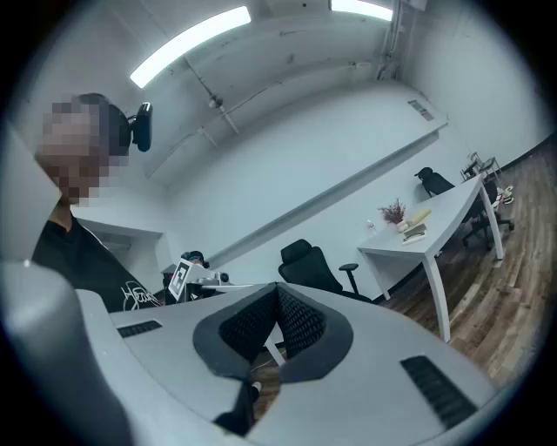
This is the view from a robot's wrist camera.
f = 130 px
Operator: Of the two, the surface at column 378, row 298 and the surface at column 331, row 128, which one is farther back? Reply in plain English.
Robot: It's the surface at column 331, row 128.
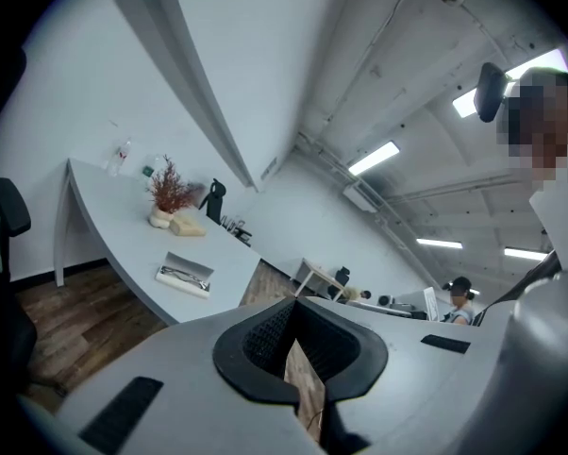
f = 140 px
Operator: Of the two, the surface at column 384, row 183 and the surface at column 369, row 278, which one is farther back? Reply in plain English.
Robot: It's the surface at column 369, row 278.
